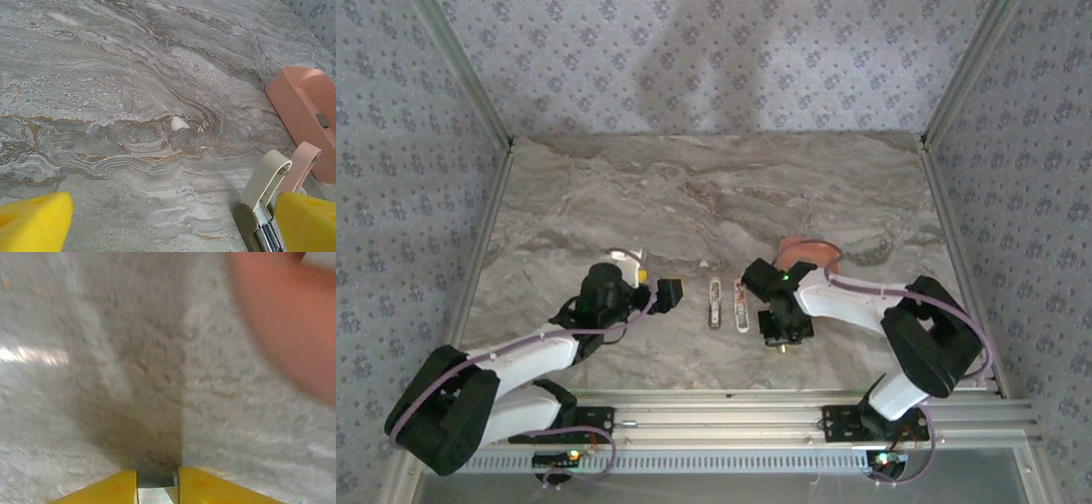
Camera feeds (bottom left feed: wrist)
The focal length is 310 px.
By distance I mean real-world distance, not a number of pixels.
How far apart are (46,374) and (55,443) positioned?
0.023 m

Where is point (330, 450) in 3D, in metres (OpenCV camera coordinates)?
(0.048, 0.021, 0.093)

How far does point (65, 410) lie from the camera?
0.274 ft

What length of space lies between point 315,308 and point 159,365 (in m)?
0.039

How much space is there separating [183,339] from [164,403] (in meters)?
0.019

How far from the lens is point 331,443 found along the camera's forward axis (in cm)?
9.2

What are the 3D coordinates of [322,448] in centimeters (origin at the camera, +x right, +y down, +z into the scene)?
(4.5, 2.1, 9.3)

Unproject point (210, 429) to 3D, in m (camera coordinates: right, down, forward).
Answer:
(0.012, 0.015, 0.088)

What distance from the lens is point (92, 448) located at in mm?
90

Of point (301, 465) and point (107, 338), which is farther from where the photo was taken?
point (301, 465)

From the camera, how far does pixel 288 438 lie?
91 mm

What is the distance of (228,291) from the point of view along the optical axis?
0.228 ft

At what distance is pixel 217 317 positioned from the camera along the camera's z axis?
2.84 inches

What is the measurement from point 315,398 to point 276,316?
2.7cm

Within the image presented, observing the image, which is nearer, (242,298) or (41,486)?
(242,298)

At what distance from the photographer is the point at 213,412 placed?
0.085 metres

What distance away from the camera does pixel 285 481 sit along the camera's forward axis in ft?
0.324

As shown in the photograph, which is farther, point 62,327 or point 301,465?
point 301,465

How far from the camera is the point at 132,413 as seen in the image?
0.278 ft
